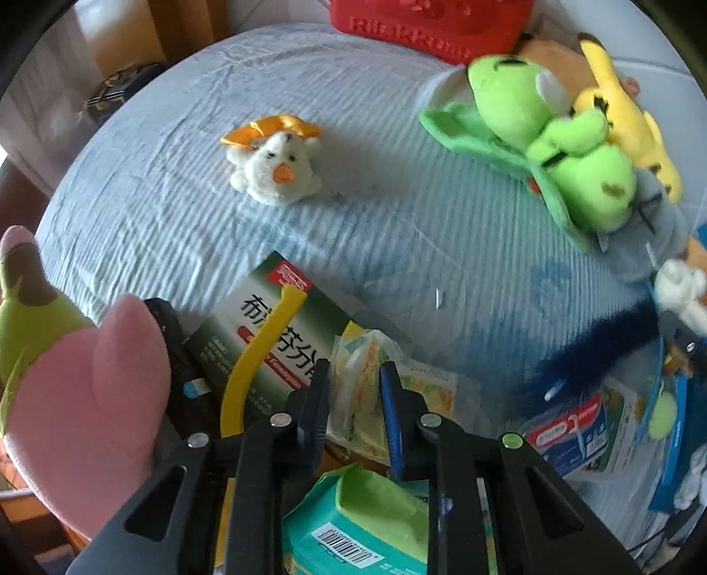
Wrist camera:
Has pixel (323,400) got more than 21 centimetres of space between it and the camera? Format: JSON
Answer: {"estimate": false}
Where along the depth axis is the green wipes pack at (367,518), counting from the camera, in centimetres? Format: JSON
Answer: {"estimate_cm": 8.6}
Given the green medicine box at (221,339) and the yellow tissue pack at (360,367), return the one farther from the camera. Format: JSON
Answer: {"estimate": "green medicine box"}
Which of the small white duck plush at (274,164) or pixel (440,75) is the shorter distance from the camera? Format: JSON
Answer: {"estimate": "small white duck plush at (274,164)"}
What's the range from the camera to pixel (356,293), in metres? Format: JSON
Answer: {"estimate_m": 0.181}
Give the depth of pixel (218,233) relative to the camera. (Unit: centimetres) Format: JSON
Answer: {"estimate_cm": 18.6}
